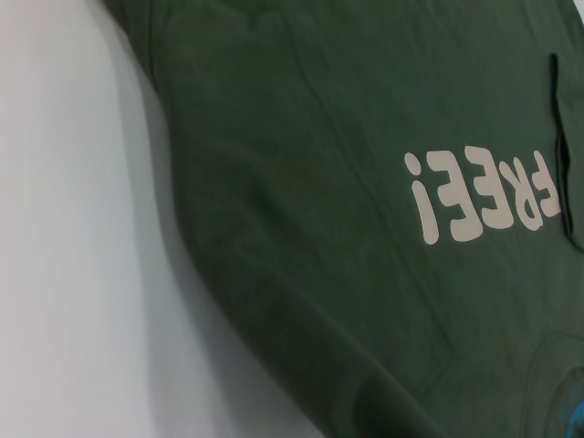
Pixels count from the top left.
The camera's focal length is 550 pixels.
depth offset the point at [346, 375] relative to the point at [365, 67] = -8.4 centimetres
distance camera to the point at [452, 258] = 28.9 centimetres
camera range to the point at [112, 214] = 18.4 centimetres
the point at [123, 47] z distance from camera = 20.6 centimetres
